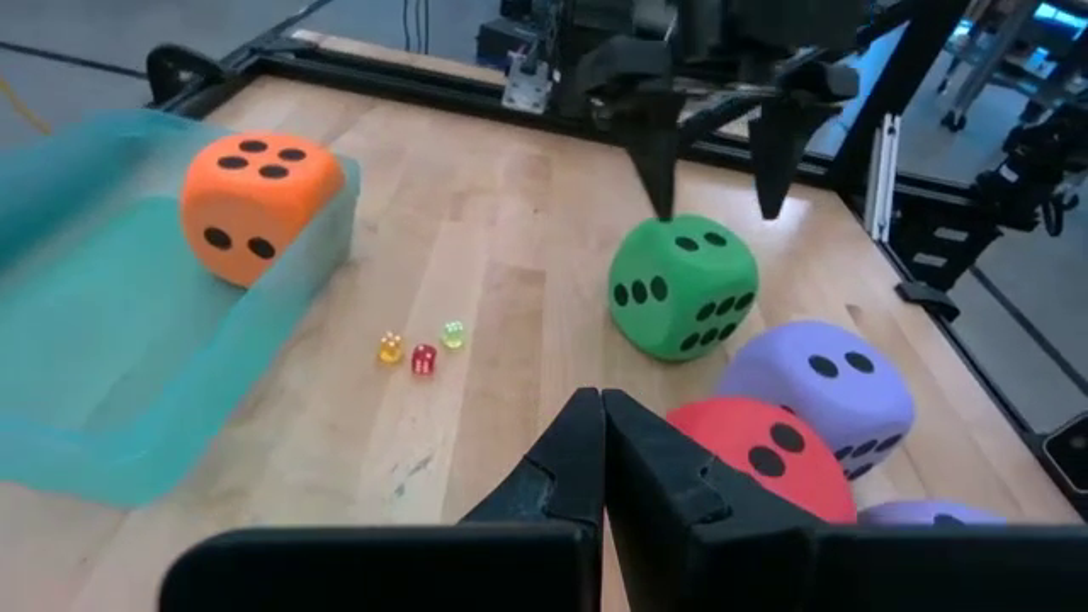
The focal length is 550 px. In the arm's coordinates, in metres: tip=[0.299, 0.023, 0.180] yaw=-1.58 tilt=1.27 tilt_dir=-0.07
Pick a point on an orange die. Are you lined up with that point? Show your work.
Orange die: pixel (252, 204)
Spot straight below the gripper: below the image
Offset right in the image ≈ -0.170 m
Offset up in the image ≈ 0.214 m
Image right, in the arm's axes = (cos(yaw), sin(yaw)) = (cos(-1.58), sin(-1.58)) = (-0.009, -1.000)
Image up, in the arm's axes = (-sin(yaw), cos(yaw)) = (1.000, -0.009)
Move = offset right × image right + offset up × image up = -0.170 × (-0.009, -1.000) + 0.214 × (1.000, -0.009) = (0.216, 0.168) m
Target = tip + move = (0.299, 0.023) + (0.216, 0.168) = (0.515, 0.191) m
Distance to move = √(0.216² + 0.168²) = 0.274 m
Lined up (within 0.02 m)? 0.274 ≥ 0.02, so no
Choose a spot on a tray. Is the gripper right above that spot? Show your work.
Tray: pixel (102, 374)
Spot straight below the gripper: below the image
Offset right in the image ≈ -0.225 m
Offset up in the image ≈ 0.136 m
Image right, in the arm's axes = (cos(yaw), sin(yaw)) = (cos(-1.58), sin(-1.58)) = (-0.009, -1.000)
Image up, in the arm's axes = (-sin(yaw), cos(yaw)) = (1.000, -0.009)
Move = offset right × image right + offset up × image up = -0.225 × (-0.009, -1.000) + 0.136 × (1.000, -0.009) = (0.138, 0.224) m
Target = tip + move = (0.299, 0.023) + (0.138, 0.224) = (0.437, 0.247) m
Distance to move = √(0.138² + 0.224²) = 0.263 m
Lined up (within 0.02 m)? 0.263 ≥ 0.02, so no
